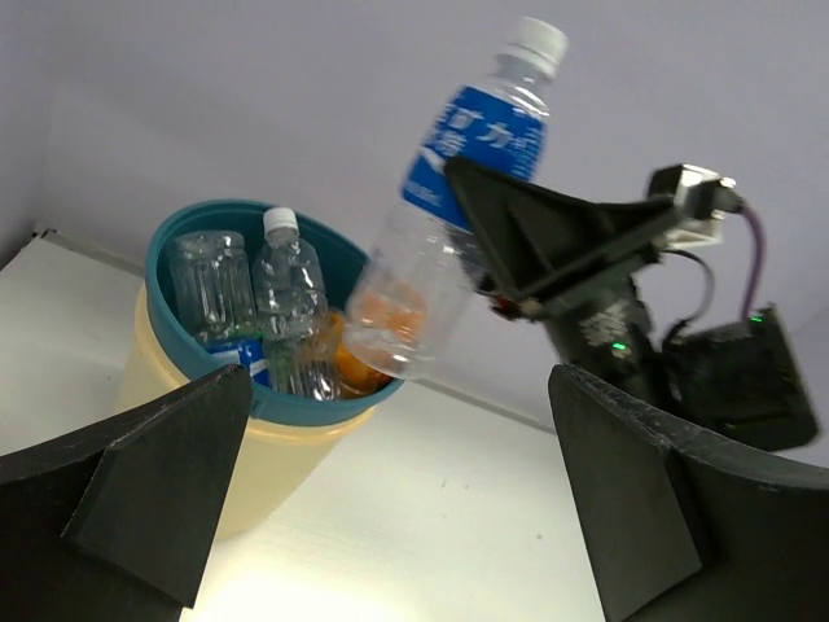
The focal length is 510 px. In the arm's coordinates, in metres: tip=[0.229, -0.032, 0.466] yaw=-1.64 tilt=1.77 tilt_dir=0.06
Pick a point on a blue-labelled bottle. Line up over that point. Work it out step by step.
Blue-labelled bottle: pixel (424, 271)
Going straight down, the gripper lands: below the image
Error right in the image ~ 0.032 m
Error up in the image ~ 0.132 m
Image right, in the arm's axes = (cos(yaw), sin(yaw)) = (cos(-1.64), sin(-1.64)) = (-0.069, -0.998)
Image up, in the arm's axes = (-sin(yaw), cos(yaw)) = (0.998, -0.069)
Move = error right * image right + error up * image up = 0.032 * (-0.069, -0.998) + 0.132 * (0.998, -0.069) = (0.130, -0.041) m
Target = tip + move = (0.229, -0.032) + (0.130, -0.041) = (0.359, -0.073) m
Length of the move = sqrt(0.130**2 + (-0.041)**2) = 0.136 m
Lined up to begin with (within 0.02 m)? 0.136 >= 0.02, so no
